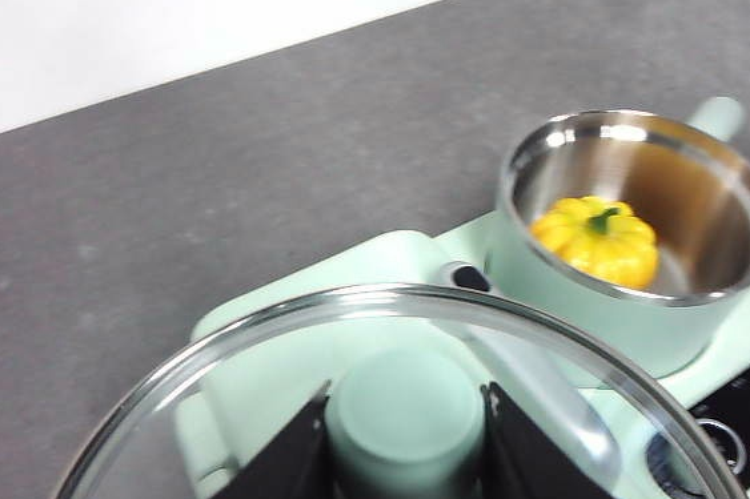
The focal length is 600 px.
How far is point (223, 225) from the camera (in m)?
0.52
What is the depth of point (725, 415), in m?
0.35
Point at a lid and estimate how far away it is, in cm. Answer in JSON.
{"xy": [457, 415], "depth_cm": 10.7}
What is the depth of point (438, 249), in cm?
39.4
